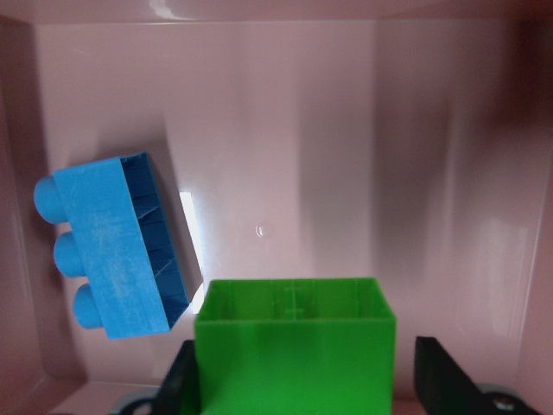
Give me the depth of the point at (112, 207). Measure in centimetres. 19.9 centimetres
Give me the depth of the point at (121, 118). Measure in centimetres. 22.0 centimetres
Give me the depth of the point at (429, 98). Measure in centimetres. 20.5 centimetres
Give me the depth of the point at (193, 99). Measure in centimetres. 21.4 centimetres
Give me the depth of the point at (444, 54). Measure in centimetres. 20.0 centimetres
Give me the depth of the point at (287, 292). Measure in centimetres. 15.5 centimetres
